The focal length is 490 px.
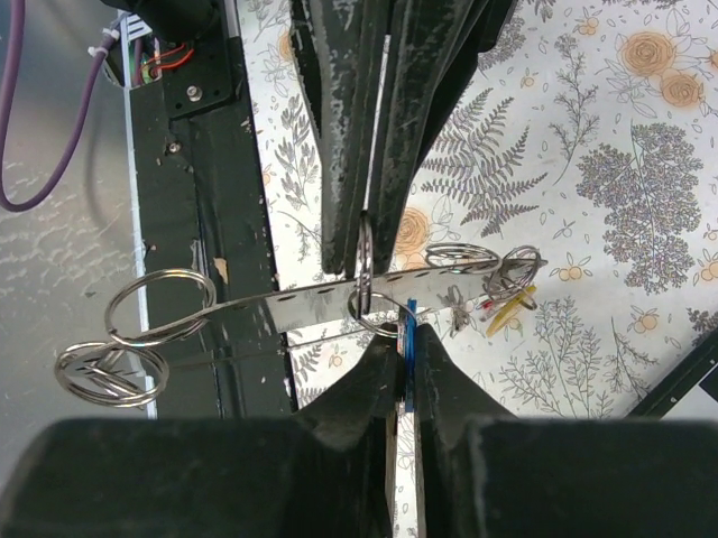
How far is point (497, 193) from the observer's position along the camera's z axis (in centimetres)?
37.5

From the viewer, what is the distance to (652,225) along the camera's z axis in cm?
33.4

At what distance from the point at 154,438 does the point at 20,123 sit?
63.1 centimetres

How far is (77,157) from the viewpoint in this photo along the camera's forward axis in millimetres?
509

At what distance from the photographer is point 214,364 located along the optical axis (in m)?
0.41

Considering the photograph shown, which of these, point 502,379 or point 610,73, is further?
point 610,73

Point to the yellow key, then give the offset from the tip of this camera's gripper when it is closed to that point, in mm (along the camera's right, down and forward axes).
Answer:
(509,313), offset (98, 13, 204)

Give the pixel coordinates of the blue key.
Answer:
(408,325)

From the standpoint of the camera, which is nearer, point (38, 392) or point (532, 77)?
point (532, 77)

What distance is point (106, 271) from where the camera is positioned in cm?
46.7

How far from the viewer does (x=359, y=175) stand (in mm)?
100

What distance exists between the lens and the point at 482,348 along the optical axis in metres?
0.35

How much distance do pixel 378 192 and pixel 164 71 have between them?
47.0 cm

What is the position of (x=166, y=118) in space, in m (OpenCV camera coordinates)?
(-0.182, -0.144, 0.485)

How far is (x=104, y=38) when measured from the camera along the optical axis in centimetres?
52.9

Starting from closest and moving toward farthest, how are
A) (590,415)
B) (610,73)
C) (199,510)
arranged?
(199,510), (590,415), (610,73)

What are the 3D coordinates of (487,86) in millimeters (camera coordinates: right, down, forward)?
(108, -152, 396)

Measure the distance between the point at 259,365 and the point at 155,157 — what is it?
0.23 metres
